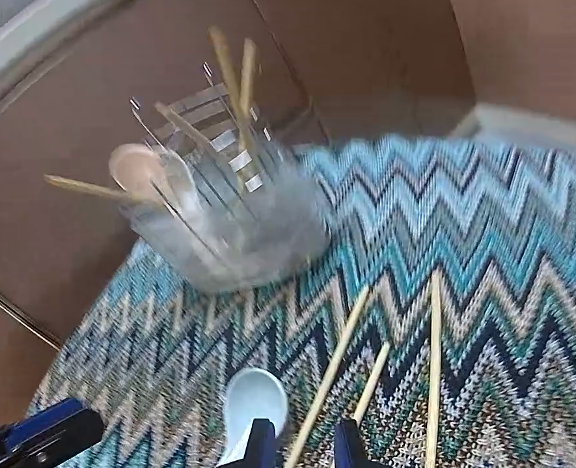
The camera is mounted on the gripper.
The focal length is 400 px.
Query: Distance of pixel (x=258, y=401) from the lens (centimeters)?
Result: 23.6
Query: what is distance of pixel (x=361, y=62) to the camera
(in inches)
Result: 29.7
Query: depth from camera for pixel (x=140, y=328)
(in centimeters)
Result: 37.3
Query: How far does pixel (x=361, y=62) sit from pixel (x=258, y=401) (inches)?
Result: 28.0
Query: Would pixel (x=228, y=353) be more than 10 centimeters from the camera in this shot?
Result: Yes
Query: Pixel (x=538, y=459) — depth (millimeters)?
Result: 150
